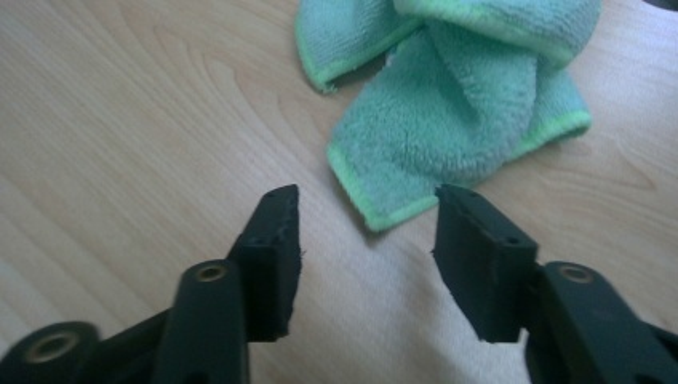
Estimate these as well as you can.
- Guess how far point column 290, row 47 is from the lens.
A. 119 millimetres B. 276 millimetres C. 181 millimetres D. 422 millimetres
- C. 181 millimetres
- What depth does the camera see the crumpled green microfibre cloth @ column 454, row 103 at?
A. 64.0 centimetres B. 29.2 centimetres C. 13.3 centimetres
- C. 13.3 centimetres
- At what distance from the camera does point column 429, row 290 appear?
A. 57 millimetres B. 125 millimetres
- B. 125 millimetres
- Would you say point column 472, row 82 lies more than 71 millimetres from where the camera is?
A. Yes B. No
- A. Yes
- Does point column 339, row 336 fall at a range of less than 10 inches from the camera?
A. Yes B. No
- A. Yes
